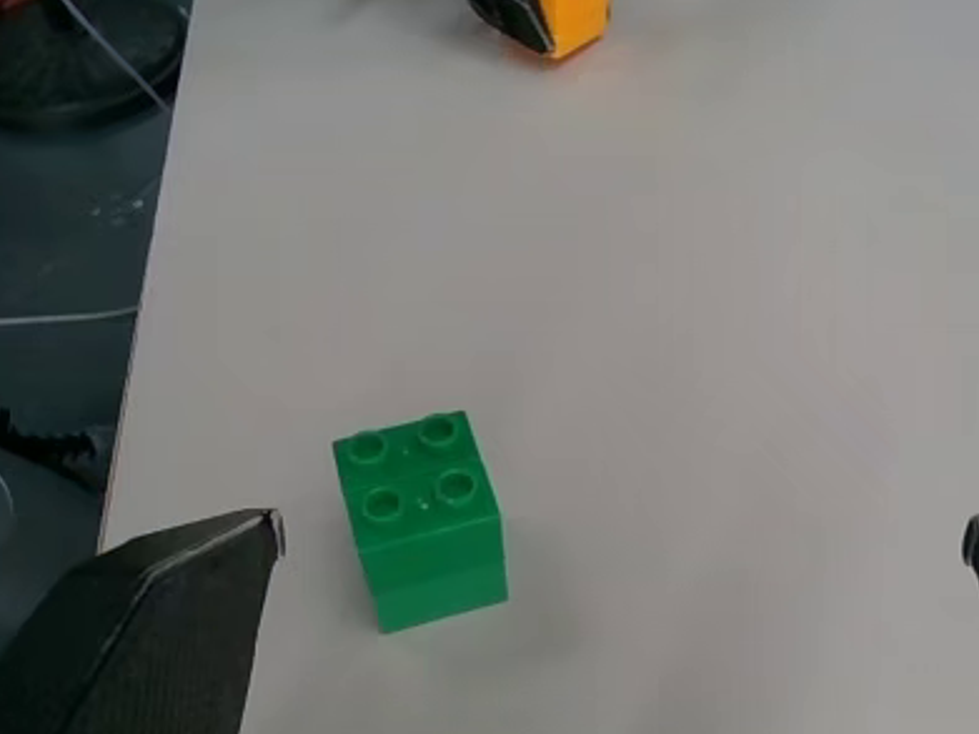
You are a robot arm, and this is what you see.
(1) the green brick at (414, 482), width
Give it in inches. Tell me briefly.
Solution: That'd be about 1.1 inches.
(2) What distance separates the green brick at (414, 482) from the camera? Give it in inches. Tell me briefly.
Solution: Roughly 7.7 inches from the viewpoint.
